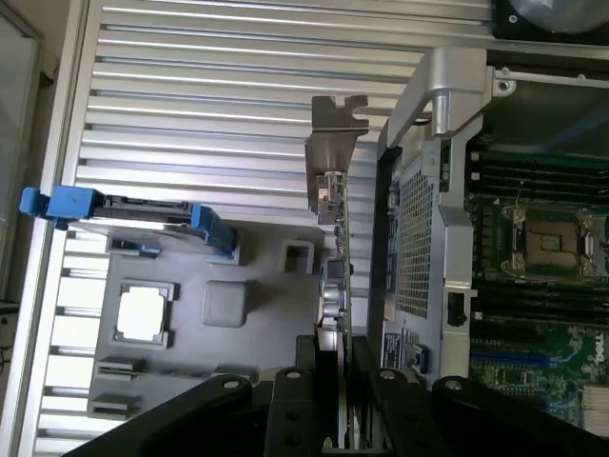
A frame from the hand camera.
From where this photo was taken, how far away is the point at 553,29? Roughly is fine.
Estimated at 42 cm.
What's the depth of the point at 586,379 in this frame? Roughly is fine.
About 36 cm.
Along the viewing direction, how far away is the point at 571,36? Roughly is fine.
I'd estimate 42 cm.
